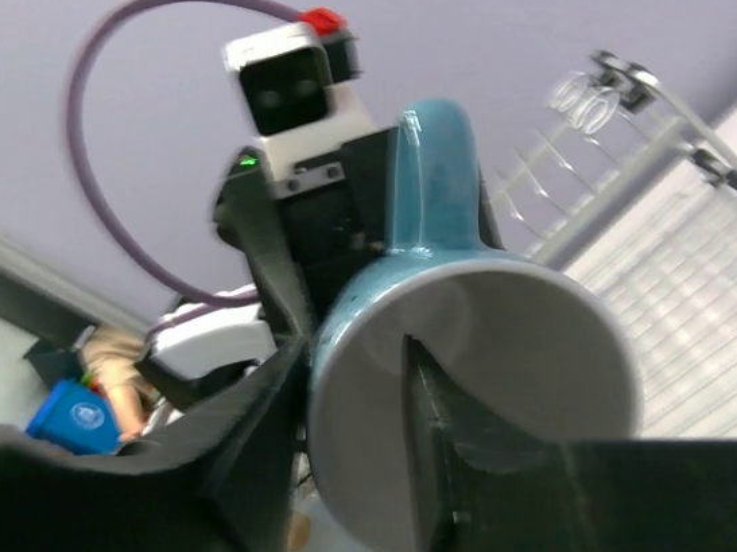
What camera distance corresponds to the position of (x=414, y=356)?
12.7cm

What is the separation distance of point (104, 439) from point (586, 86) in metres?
2.587

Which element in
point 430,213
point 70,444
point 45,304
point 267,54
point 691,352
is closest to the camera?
point 430,213

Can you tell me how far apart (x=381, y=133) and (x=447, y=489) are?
208 millimetres

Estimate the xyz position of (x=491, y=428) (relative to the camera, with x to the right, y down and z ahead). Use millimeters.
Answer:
(19, 24, 82)

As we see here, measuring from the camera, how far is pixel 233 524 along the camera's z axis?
79 mm

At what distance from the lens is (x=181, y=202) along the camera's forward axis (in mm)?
779

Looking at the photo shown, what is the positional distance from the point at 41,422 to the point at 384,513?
8.934 feet

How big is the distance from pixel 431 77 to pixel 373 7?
0.113 m

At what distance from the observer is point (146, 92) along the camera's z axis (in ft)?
2.318

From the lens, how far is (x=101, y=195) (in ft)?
2.519

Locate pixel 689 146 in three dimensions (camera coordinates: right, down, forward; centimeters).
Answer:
(35.2, -14.3, 57.4)

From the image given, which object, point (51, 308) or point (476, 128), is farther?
point (51, 308)

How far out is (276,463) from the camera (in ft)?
0.369

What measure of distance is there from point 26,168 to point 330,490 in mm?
813

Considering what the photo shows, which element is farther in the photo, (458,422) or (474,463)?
(458,422)

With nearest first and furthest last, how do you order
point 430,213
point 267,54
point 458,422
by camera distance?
point 458,422 < point 430,213 < point 267,54

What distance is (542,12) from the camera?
659mm

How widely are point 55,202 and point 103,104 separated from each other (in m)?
0.174

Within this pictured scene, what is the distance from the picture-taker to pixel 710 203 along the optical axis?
61.6 centimetres

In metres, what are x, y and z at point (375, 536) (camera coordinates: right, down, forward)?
(0.002, 0.069, 0.139)

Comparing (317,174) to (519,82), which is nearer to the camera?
(317,174)

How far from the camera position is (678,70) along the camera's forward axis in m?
0.690
